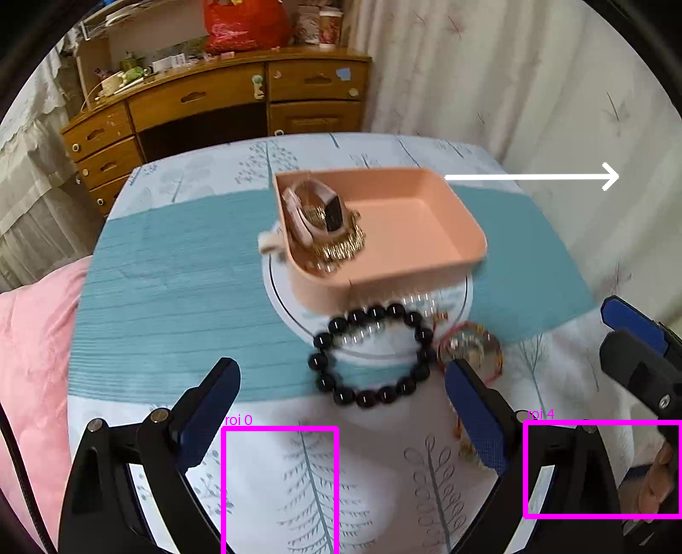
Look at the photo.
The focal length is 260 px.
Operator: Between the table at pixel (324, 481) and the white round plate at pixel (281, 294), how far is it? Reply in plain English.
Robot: The vector from the white round plate at pixel (281, 294) to the table at pixel (324, 481) has a length of 15.2 centimeters.
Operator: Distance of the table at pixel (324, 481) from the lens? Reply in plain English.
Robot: The camera's distance to the table at pixel (324, 481) comes out to 14.5 centimeters.
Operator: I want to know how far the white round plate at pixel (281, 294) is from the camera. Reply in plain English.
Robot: The camera's distance to the white round plate at pixel (281, 294) comes out to 21.8 centimeters.
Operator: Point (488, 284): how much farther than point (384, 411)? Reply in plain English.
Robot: The depth gap between point (384, 411) and the farther point (488, 284) is 6.9 centimeters.
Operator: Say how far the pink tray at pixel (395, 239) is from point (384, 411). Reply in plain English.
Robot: The vector from the pink tray at pixel (395, 239) to point (384, 411) has a length of 16.5 centimeters.
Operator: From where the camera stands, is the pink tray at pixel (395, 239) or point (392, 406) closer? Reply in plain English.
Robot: Comparing the pink tray at pixel (395, 239) and point (392, 406), the smaller distance from the camera belongs to point (392, 406).
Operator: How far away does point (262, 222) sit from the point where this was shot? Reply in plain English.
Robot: In camera coordinates, point (262, 222) has a depth of 25.8 centimeters.
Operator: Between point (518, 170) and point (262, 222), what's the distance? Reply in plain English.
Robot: Point (262, 222) lies at a distance from point (518, 170) of about 47.1 centimeters.
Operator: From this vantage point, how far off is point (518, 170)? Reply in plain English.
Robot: Point (518, 170) is at a depth of 38.0 centimeters.
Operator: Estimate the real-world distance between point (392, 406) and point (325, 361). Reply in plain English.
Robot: In the real scene, point (392, 406) and point (325, 361) are separated by 6.1 centimeters, point to point.
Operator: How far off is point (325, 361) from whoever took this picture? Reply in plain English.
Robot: Point (325, 361) lies at roughly 17.8 centimeters from the camera.
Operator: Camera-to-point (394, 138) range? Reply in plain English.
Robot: The camera sees point (394, 138) at a depth of 38.6 centimeters.
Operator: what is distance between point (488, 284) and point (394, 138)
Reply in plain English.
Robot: The vector from point (488, 284) to point (394, 138) has a length of 29.4 centimeters.
